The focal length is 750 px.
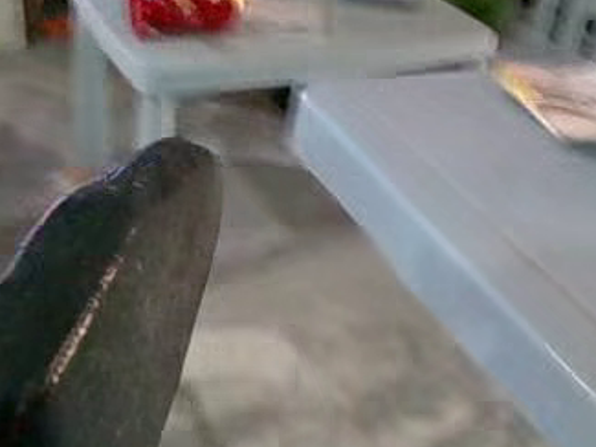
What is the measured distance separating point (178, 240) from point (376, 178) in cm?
30.6

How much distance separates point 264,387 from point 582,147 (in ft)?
2.836

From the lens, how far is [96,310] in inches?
2.67

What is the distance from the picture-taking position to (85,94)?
60.84 inches

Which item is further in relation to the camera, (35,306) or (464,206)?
(464,206)

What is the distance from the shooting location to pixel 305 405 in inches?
46.89

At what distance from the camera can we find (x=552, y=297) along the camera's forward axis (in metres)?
0.316

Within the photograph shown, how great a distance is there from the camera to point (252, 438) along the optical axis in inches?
44.77

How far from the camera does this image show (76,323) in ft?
0.216

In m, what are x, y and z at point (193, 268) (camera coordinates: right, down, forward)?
(-0.013, 0.005, 0.097)

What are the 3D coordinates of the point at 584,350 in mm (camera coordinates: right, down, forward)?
(112, 50, 290)

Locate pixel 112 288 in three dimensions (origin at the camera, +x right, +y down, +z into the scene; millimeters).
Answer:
(-16, 6, 70)

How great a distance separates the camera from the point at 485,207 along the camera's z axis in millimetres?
368

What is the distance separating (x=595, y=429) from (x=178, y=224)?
0.239 m

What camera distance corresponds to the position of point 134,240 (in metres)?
0.075

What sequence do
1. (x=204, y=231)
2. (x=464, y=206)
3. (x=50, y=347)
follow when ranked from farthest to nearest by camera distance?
(x=464, y=206) > (x=204, y=231) > (x=50, y=347)

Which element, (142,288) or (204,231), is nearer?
(142,288)

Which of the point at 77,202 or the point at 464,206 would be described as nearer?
the point at 77,202

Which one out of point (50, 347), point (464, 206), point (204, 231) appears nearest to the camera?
point (50, 347)

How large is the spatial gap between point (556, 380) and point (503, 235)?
8.2 cm

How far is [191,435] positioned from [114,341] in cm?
111.2

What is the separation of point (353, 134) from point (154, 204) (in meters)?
0.344

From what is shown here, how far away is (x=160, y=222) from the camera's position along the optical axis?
8.1 centimetres
